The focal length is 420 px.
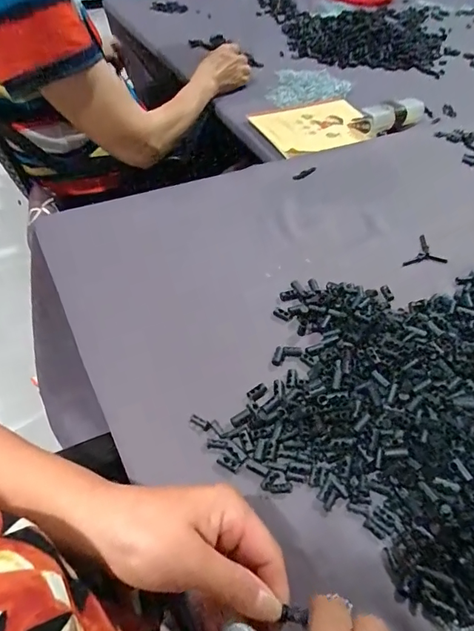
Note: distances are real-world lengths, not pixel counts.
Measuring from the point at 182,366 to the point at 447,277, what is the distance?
0.35m

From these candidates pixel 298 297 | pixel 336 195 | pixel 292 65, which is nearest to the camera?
pixel 298 297

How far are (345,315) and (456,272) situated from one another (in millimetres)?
192

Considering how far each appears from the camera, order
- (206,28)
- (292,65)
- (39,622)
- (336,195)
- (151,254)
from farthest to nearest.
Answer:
1. (206,28)
2. (292,65)
3. (336,195)
4. (151,254)
5. (39,622)

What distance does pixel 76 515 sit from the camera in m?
0.24

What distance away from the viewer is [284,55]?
981 mm

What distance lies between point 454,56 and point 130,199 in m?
1.05

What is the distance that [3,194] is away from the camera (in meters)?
1.49

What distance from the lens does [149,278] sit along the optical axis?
51.4 centimetres

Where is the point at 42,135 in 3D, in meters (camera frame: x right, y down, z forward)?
(-0.298, -0.275, 0.642)

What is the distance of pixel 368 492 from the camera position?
0.34 m

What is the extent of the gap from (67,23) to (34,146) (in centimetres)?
21.0

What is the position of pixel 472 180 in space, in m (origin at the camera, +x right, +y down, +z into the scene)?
(0.379, -0.217, 0.675)

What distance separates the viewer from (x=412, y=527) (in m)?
0.32

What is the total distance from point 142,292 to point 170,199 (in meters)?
0.14

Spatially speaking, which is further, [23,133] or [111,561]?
[23,133]

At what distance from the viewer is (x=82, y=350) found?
1.698ft

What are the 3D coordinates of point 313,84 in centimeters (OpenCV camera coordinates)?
(16.0, -48.7, 88.2)

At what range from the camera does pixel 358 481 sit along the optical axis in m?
0.34

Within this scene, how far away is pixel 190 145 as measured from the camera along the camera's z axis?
2.547ft

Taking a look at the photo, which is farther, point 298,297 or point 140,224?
point 140,224

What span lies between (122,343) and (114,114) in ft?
1.06

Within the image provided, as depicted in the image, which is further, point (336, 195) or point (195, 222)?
point (336, 195)
